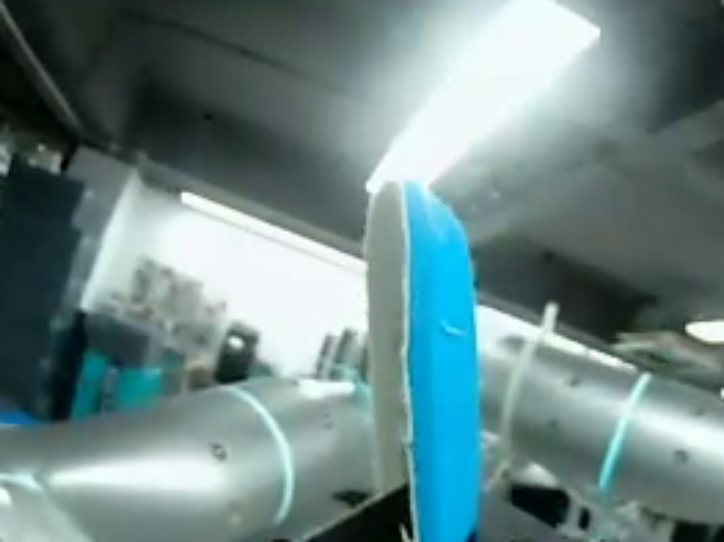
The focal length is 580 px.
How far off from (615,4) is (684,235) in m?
1.842

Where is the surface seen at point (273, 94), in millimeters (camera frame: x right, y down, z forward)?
(-580, -1118, 3581)

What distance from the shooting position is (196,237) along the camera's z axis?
14.924 ft

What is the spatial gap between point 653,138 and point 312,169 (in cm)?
271.0

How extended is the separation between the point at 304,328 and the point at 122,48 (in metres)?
2.534

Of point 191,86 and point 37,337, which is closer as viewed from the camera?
point 37,337

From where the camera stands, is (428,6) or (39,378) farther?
(428,6)

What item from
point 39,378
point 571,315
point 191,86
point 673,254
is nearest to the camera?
point 39,378

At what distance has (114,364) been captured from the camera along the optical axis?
5.934 feet

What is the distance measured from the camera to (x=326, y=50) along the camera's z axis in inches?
116.72

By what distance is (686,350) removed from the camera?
4235mm

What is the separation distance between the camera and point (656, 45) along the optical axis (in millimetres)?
2055

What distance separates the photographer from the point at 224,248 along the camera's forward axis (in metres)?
4.570

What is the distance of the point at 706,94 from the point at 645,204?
125.1 centimetres

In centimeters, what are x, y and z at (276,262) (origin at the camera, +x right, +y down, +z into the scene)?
(-68.2, -6.6, 462.1)

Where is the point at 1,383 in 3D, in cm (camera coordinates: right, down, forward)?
(-108.5, 31.9, 146.9)

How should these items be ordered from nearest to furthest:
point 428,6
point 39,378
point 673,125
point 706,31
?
1. point 39,378
2. point 706,31
3. point 673,125
4. point 428,6

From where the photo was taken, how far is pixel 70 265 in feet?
5.189

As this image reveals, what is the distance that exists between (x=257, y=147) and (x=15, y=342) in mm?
3153

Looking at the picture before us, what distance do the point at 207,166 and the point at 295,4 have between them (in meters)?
1.908

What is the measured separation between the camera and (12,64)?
3.692m

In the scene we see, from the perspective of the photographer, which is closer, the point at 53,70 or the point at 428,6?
the point at 428,6

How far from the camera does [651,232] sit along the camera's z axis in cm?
338.4
